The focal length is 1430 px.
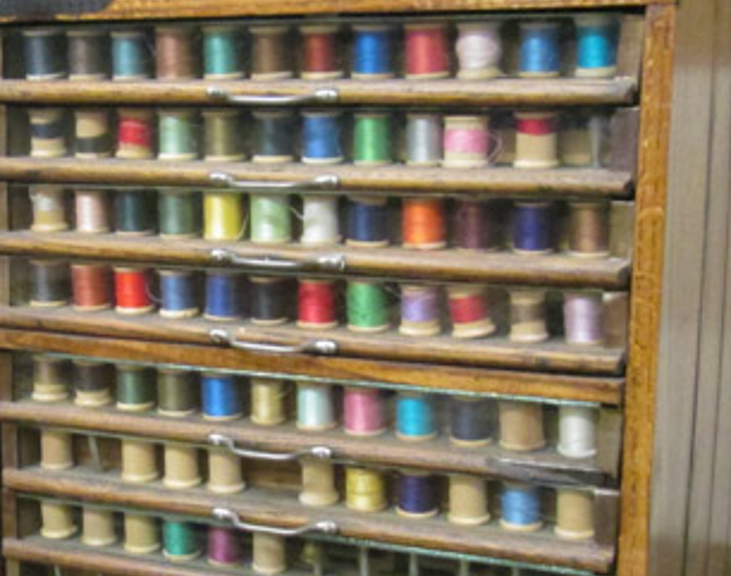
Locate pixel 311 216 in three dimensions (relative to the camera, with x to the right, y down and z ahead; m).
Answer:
(-0.04, -0.05, 0.99)

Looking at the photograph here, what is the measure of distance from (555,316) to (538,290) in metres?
0.03

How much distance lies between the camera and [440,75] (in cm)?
96

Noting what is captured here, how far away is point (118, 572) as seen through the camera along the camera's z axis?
1064 mm

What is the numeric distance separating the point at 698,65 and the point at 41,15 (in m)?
0.45

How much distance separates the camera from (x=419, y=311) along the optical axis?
977 mm

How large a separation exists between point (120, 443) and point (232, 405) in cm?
11

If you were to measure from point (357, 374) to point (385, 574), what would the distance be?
0.16m

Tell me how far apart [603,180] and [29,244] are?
0.42 m

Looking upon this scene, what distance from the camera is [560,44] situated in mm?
932

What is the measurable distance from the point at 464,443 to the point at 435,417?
29 millimetres

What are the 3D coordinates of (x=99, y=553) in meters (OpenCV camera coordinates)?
(-0.20, 0.20, 1.07)

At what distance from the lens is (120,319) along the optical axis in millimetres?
1038

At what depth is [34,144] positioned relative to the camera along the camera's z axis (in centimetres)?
106

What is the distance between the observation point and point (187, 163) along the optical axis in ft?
3.31

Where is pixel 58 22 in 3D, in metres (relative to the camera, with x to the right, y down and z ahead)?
(-0.22, -0.19, 1.03)

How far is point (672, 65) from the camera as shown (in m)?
0.88

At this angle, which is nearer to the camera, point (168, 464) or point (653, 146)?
point (653, 146)

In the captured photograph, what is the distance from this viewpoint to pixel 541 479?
95 cm

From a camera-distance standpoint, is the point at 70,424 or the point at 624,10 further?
the point at 70,424
